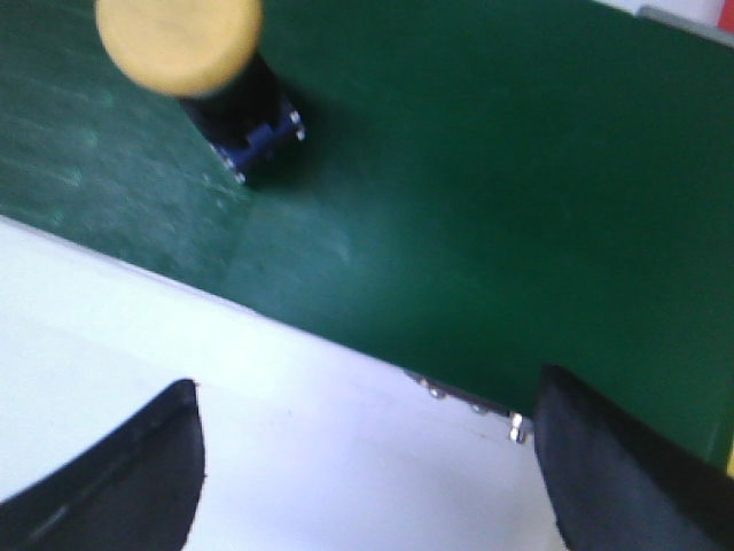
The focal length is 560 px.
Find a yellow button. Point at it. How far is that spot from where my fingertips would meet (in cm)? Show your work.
Where the fingertips would meet: pixel (378, 417), depth ≈ 11.7 cm
Yellow button: pixel (181, 48), depth ≈ 12.9 cm
Forward = object depth - fingertip depth = 12.9 - 11.7 = 1.2 cm
Right of the fingertips ≈ -4.4 cm
Down from the fingertips ≈ -8.0 cm
Straight-line distance = √(forward² + right² + down²) = √(1.2² + (-4.4)² + (-8.0)²) = 9.2 cm
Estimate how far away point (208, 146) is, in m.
0.204
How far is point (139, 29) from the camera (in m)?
0.128
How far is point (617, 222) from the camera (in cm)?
20.3
